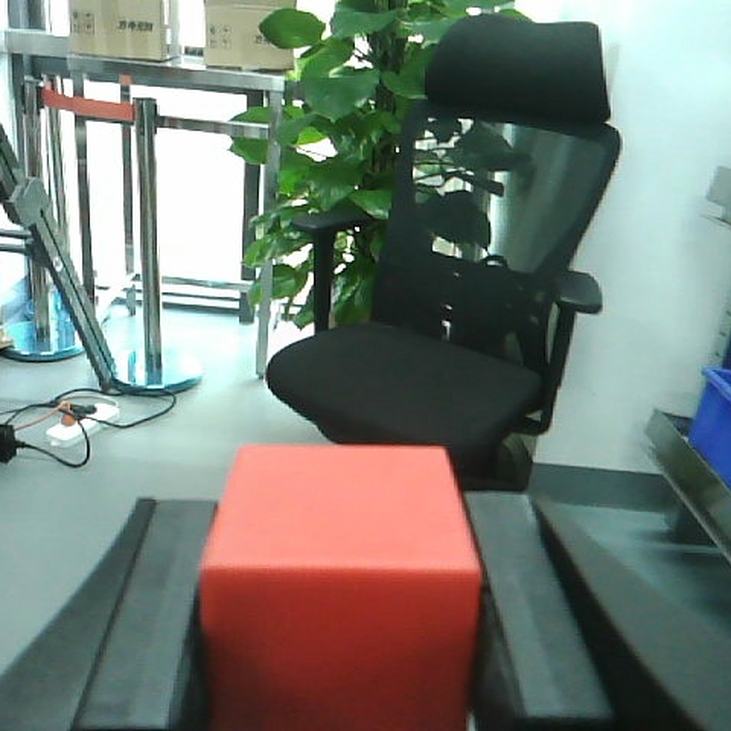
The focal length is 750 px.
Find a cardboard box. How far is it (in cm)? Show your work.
Pixel: (122, 29)
Endpoints: (70, 30), (166, 30)
Size in the image = 166 - 70 = 96 px
Physical size ≈ 27.4 cm
Distance from the camera = focal length × physical size / size in the image = 750 × 27.4 / 96 = 214.1 cm
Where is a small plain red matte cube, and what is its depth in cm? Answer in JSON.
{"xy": [338, 590], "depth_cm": 8.4}
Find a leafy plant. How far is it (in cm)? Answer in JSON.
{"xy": [358, 76], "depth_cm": 193.9}
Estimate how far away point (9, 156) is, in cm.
158.9
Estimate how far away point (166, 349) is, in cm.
263.6
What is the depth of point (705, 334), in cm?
175.2
